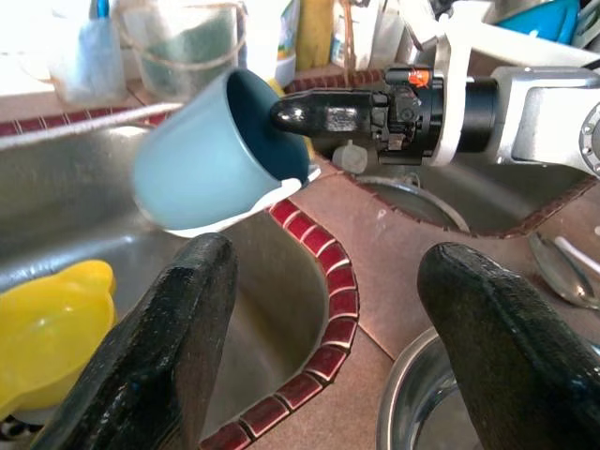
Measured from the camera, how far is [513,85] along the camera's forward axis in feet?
0.646

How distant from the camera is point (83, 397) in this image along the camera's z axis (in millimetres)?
54

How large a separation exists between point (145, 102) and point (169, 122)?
0.604ft

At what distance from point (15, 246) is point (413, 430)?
401 millimetres

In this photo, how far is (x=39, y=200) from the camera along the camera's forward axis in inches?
14.23

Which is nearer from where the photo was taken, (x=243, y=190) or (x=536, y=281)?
(x=243, y=190)

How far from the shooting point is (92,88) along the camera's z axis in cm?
36.4

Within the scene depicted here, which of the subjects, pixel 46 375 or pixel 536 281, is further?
pixel 46 375

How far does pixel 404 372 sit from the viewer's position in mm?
156

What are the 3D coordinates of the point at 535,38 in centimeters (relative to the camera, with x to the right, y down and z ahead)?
(33.7, -26.8, 54.2)

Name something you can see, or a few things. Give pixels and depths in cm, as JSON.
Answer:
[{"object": "cup", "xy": [202, 164], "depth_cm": 21.6}]

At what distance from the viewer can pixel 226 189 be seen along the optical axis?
8.66 inches

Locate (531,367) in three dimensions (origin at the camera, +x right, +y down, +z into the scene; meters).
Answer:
(0.037, 0.023, 0.060)

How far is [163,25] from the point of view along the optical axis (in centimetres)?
33.5

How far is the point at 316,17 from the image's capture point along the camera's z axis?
1.692ft

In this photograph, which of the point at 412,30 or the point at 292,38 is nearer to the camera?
the point at 412,30

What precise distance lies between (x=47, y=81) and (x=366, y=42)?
41.7cm

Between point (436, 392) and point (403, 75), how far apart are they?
0.524 ft
